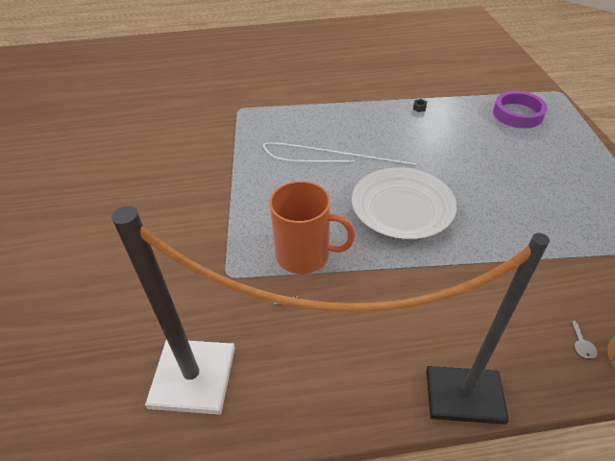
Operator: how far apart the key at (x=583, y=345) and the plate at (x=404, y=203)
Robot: Looks like 32.3 centimeters.
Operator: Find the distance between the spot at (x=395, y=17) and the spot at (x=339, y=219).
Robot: Roughly 86.5 centimeters in a straight line.
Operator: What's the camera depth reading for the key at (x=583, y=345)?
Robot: Approximately 60.8 centimeters.
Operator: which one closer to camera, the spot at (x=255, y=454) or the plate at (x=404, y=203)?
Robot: It looks like the spot at (x=255, y=454) is nearer.
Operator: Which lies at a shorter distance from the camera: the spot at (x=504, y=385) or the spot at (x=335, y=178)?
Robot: Pretty sure it's the spot at (x=504, y=385).
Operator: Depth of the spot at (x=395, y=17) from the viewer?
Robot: Close to 128.4 centimeters.
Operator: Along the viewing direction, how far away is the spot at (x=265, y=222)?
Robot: Roughly 77.1 centimeters.
